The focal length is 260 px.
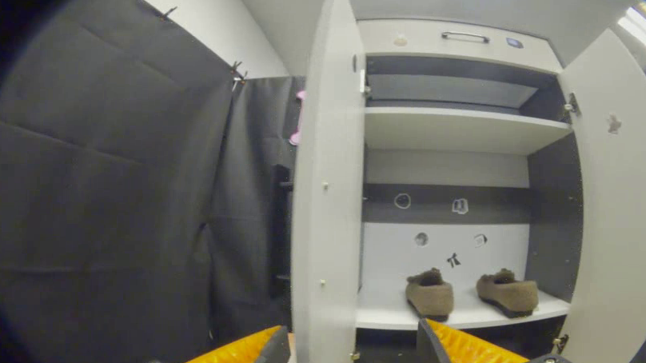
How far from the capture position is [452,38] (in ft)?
1.548

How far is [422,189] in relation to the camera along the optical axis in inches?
26.71

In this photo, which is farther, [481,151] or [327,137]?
[481,151]

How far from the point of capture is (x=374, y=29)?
0.542 meters

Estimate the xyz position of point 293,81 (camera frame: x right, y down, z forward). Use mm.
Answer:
(-169, -621, 1307)

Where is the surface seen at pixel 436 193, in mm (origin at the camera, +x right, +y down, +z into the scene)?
(319, 36, 666)

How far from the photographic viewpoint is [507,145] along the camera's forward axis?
56.5 cm

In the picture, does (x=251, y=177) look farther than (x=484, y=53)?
Yes

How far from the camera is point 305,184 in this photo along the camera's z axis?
7.96 inches

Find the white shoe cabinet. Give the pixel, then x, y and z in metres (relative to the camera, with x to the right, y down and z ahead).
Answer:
[458,36], at (0.316, -0.416, 0.468)

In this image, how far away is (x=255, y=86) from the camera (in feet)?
4.300

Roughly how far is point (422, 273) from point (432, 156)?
37.8cm

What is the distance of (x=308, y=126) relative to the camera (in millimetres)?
212

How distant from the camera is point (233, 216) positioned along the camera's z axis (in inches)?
41.32

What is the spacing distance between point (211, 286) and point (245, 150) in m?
0.712

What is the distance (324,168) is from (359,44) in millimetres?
367

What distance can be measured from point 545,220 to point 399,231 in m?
0.431

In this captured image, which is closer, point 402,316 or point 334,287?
point 334,287
